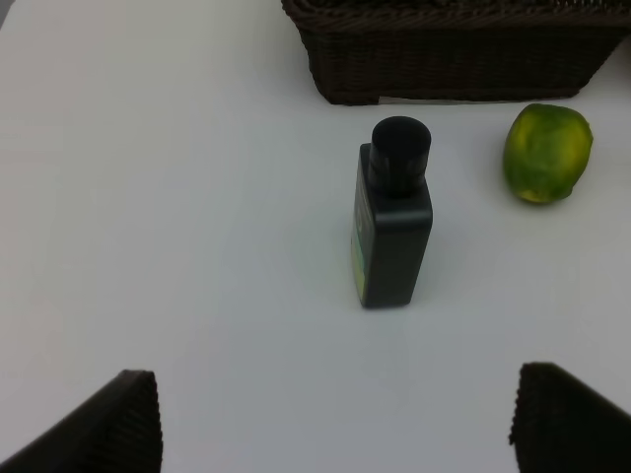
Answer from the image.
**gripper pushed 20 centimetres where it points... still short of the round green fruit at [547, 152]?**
yes

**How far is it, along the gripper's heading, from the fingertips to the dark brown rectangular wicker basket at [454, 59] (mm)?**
approx. 400 millimetres

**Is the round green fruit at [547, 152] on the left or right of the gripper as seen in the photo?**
right

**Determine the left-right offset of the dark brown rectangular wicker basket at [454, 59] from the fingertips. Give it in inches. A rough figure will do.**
right 4 inches

